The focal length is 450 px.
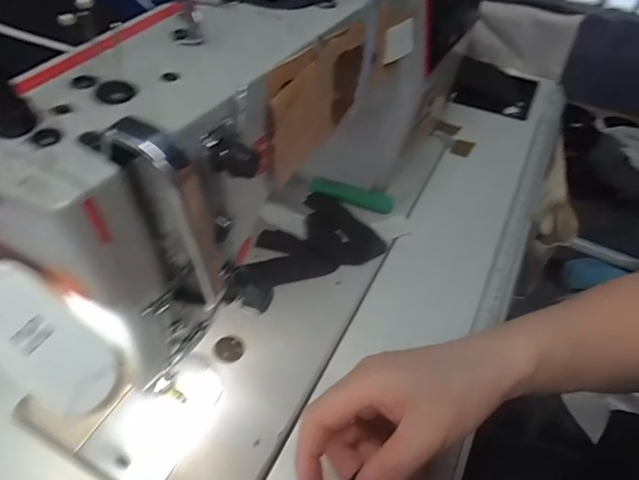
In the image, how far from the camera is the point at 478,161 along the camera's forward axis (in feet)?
1.779

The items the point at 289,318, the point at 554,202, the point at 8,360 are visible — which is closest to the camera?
the point at 8,360

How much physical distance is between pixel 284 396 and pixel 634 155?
3.309 ft

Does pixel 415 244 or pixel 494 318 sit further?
pixel 415 244

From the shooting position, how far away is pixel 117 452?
0.995 feet

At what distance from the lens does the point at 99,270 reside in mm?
179

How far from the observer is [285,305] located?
1.263 ft

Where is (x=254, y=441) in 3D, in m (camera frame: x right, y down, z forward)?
(-0.045, 0.139, 0.312)

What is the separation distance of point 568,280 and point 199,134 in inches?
30.46

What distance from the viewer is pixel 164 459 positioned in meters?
0.302

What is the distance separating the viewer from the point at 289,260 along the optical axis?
42.0 cm

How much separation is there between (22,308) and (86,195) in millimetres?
58

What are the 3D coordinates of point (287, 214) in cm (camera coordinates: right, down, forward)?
(-3.2, -2.5, 45.2)

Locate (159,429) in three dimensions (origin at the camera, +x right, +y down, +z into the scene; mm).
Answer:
(-111, 132, 315)

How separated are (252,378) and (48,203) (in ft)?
0.734

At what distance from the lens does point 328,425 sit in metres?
0.245

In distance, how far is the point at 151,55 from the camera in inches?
8.08

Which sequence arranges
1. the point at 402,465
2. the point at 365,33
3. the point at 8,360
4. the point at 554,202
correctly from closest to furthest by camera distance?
1. the point at 8,360
2. the point at 402,465
3. the point at 365,33
4. the point at 554,202

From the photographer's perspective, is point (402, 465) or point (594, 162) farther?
point (594, 162)

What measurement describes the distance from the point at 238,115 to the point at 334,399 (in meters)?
0.156

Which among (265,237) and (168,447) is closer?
(168,447)

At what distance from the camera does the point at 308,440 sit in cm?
24.6

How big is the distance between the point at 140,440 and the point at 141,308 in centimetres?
15.6
